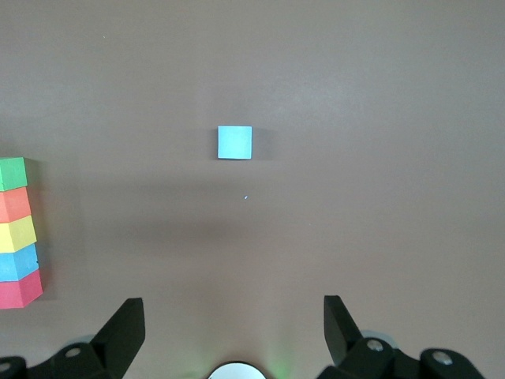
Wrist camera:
If the yellow block seen at column 16, row 233 marks the destination, how far should the light blue block seen at column 233, row 138 travel left/right, up/down and forward/back as the camera sees it? Report lengths in mm. Use signs: + is right and up and forward. Answer in JSON.

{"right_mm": -439, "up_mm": -180, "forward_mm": 52}

Using the light blue block seen at column 233, row 138 as the origin, is the orange block seen at column 14, row 205 up or down along the image's vertical axis? Answer in JSON.

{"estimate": "down"}

In the wrist camera image, does the light blue block seen at column 233, row 138 need to be moved right or left to be at the green block seen at column 13, row 173? Answer in JSON.

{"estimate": "left"}

Looking at the picture, would you say the orange block seen at column 14, row 205 is left or right of the light blue block seen at column 233, row 138? Answer in JSON.

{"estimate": "left"}

Does the light blue block seen at column 233, row 138 have a width smaller than 40 mm? Answer in JSON.

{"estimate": false}

relative to the yellow block seen at column 16, row 233, is the green block seen at column 13, row 173 down or up in the photo
Answer in JSON.

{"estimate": "up"}

